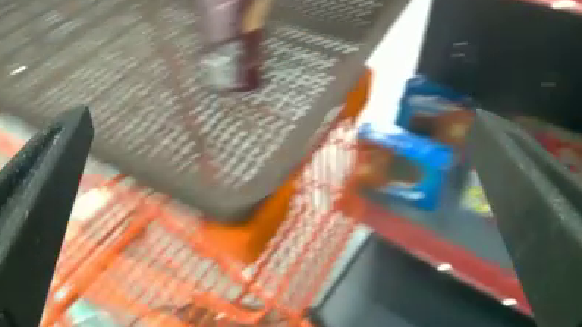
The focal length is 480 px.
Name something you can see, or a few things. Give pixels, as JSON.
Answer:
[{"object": "basket", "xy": [37, 43]}]

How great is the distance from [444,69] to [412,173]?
0.638 ft

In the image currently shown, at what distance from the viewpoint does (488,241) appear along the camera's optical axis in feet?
2.40

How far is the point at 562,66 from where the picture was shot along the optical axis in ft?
2.30

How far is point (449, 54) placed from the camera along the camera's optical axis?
77.7 centimetres

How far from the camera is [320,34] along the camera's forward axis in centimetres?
54.9

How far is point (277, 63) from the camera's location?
20.27 inches

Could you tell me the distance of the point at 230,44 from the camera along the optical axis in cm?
41.5

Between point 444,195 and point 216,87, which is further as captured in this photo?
point 444,195

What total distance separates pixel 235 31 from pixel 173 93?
0.347ft

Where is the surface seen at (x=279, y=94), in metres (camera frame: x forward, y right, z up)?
(0.484, -0.014, 0.070)

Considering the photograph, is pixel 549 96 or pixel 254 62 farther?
pixel 549 96

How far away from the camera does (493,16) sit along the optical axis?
70.0 centimetres

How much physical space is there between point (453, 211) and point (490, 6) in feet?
0.99

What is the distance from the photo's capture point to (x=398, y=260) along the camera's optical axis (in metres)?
1.09

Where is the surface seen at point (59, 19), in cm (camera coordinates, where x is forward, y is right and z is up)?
(54.4, -27.8, 17.2)

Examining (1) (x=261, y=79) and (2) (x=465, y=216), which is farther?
(2) (x=465, y=216)

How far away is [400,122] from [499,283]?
27.8 cm
